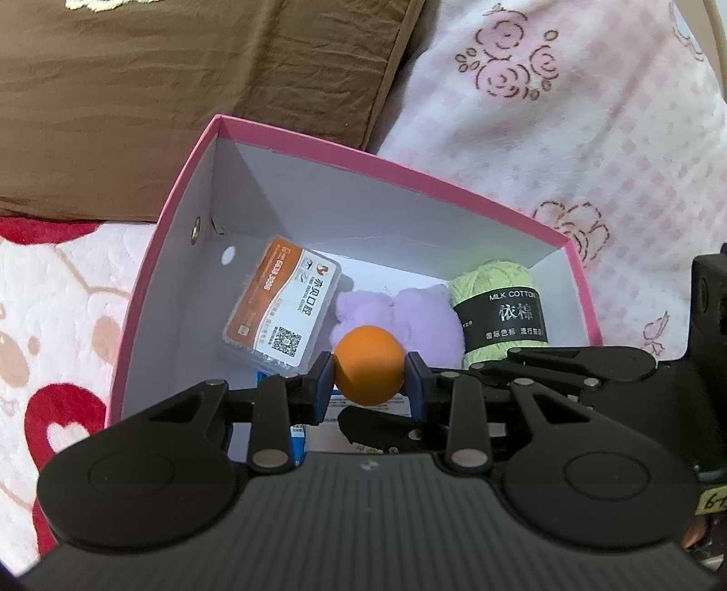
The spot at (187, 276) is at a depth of 19.6 centimetres.
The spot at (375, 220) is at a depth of 23.7 centimetres.
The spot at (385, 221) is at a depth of 23.8 centimetres.
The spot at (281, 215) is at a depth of 23.1 centimetres.
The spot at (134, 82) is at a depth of 14.4 centimetres.
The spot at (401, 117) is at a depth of 24.2 centimetres.
